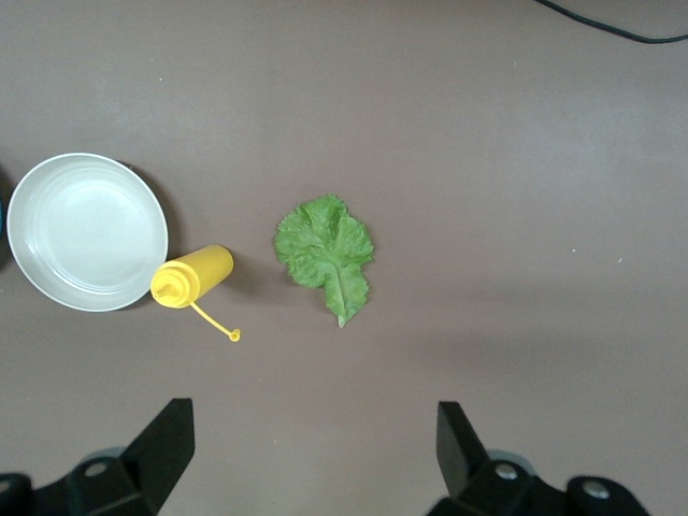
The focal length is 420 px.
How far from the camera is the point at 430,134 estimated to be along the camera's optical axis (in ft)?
1.70

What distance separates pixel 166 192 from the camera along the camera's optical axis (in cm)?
53.0

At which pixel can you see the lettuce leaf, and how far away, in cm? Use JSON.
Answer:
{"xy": [325, 253], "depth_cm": 52.8}

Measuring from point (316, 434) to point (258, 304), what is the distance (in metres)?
0.21

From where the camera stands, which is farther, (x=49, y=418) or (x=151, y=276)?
(x=49, y=418)

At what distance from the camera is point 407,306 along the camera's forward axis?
0.56 meters

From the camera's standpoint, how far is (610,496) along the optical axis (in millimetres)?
92

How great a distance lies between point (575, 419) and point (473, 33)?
54.0cm

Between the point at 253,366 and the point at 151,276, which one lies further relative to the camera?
the point at 253,366

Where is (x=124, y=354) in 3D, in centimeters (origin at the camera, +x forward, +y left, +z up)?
(56.9, 30.6, -13.0)

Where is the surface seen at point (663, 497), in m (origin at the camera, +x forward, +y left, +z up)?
(0.613, -0.470, -0.352)

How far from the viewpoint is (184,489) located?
0.61 m

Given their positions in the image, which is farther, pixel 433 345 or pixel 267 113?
pixel 433 345

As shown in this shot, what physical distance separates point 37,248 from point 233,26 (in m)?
0.38

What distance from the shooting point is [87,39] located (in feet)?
1.63

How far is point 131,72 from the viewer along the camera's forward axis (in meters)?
0.50

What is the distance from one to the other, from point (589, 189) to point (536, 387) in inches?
10.95

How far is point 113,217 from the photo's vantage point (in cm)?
53.2
